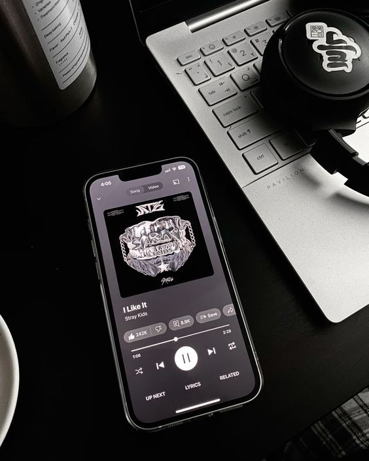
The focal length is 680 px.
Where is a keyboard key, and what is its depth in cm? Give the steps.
Pixel: (254, 130)
Endpoints: (231, 139), (277, 120)
Size in pixels = sqrt((277 - 231)**2 + (139 - 120)**2) = 50 px
Actual size ~ 3.1 cm
Depth = focal length * actual size / size in pixels = 680 * 3.1 / 50 = 42.2 cm
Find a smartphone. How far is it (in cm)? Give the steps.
Pixel: (169, 295)
Endpoints: (137, 167), (198, 416)
Size in pixels = sqrt((198 - 137)**2 + (416 - 167)**2) = 256 px
Actual size ~ 15.0 cm
Depth = focal length * actual size / size in pixels = 680 * 15.0 / 256 = 39.8 cm
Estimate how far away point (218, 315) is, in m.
0.398
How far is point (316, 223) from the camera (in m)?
0.412
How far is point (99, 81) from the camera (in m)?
0.470
